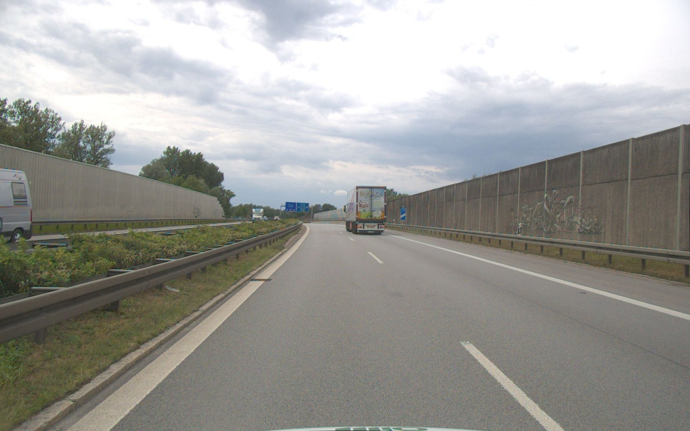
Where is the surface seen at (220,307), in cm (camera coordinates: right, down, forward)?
(-220, 153, 975)

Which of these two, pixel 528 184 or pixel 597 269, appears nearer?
pixel 597 269

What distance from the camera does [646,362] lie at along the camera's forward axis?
6222 mm

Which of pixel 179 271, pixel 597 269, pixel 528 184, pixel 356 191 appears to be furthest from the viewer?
pixel 356 191

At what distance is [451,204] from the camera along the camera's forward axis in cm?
5010

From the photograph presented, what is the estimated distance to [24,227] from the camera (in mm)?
18133

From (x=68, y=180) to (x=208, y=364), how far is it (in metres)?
36.9

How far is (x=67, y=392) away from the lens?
15.1 feet

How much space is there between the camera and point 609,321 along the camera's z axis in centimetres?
863

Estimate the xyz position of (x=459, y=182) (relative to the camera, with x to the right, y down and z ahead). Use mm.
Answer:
(8878, -2266, 47337)

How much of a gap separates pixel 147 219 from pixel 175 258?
49.8 m

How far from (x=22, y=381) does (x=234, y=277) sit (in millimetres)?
8294

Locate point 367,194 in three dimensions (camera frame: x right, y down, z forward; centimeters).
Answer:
(143, -143, 4874)

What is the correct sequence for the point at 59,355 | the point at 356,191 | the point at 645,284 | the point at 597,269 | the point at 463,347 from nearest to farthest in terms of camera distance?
the point at 59,355 → the point at 463,347 → the point at 645,284 → the point at 597,269 → the point at 356,191

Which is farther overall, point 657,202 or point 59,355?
point 657,202

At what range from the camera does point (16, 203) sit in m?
17.5

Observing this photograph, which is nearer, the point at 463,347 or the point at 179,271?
the point at 463,347

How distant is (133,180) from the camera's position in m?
52.3

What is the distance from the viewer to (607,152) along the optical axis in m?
22.7

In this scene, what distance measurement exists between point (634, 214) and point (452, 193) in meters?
29.4

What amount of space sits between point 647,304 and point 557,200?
1776cm

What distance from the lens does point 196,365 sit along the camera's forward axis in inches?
235

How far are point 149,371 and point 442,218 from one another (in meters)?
48.6
